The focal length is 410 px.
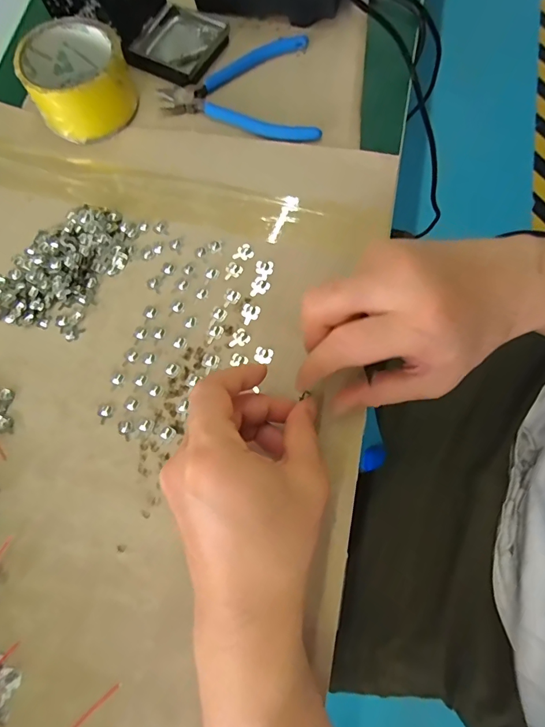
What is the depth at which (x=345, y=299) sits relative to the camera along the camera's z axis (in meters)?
0.223

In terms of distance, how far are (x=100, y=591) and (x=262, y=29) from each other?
0.501 metres

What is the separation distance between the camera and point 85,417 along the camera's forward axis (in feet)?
0.977

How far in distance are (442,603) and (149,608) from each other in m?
0.254

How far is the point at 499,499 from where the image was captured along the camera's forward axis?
0.387 meters

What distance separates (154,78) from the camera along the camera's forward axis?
0.387 metres

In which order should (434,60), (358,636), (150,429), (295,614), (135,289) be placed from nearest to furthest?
1. (295,614)
2. (150,429)
3. (135,289)
4. (358,636)
5. (434,60)

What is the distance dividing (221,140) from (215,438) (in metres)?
0.285

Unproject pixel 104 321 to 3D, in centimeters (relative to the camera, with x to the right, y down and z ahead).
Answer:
(-13.1, -3.2, 32.1)

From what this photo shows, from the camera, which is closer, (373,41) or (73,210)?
(73,210)

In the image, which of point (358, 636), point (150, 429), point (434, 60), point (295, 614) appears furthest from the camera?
point (434, 60)

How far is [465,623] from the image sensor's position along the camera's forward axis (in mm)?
354

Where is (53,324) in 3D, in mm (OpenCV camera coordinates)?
(-171, -31, 322)

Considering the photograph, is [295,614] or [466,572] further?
[466,572]

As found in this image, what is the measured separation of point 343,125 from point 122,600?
0.401 m

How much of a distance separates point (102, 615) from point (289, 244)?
0.951 feet

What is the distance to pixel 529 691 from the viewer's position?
269 mm

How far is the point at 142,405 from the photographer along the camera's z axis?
0.981 ft

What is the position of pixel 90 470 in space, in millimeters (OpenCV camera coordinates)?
(-127, 75, 287)

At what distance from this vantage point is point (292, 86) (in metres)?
0.390

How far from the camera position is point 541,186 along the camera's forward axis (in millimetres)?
1225

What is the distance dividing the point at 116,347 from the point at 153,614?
0.607 feet

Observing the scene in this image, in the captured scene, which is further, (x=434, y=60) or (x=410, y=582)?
(x=434, y=60)
